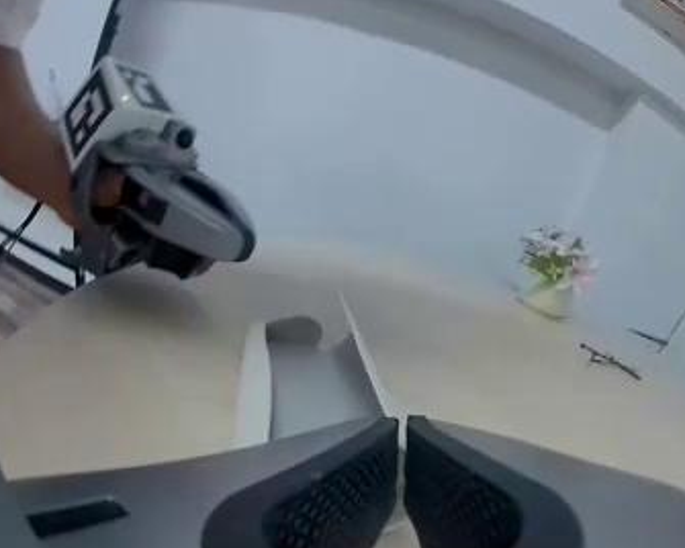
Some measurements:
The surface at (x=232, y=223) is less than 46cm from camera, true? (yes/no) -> Yes.
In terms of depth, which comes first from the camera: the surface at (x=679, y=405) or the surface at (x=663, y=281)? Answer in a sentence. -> The surface at (x=679, y=405) is closest.
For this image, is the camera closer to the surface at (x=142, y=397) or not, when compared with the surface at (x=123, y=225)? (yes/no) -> Yes.
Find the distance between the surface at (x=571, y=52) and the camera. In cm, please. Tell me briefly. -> 66.3cm.
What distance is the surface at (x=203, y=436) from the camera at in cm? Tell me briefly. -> Looks like 15.9cm.
